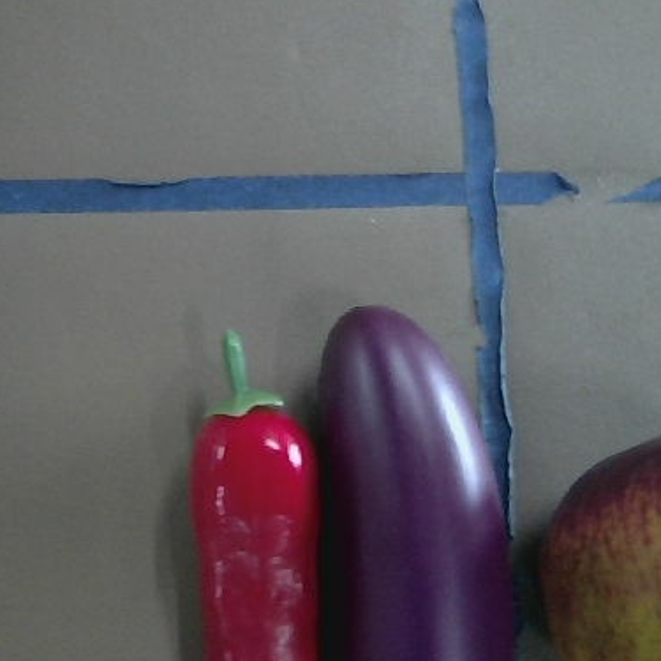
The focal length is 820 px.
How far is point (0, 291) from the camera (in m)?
0.229
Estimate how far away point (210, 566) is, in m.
0.197
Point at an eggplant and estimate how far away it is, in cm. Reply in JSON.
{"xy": [422, 600], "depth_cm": 18.9}
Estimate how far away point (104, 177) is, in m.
0.235
